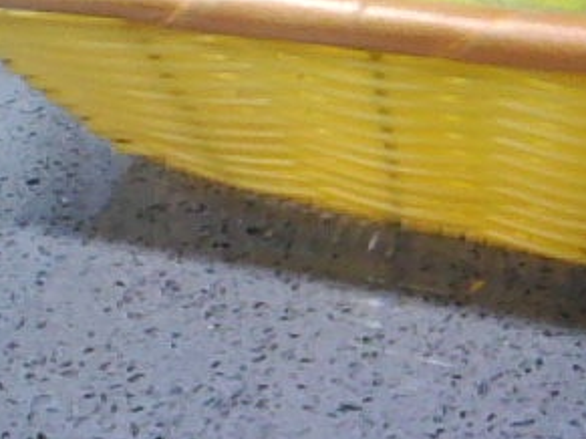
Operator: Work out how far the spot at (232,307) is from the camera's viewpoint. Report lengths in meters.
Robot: The spot at (232,307) sits about 0.216 meters away.
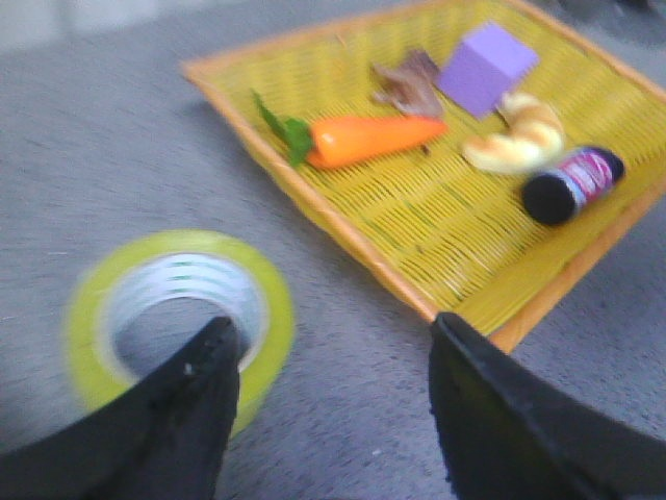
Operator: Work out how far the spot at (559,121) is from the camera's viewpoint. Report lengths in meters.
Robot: The spot at (559,121) sits about 0.523 meters away.
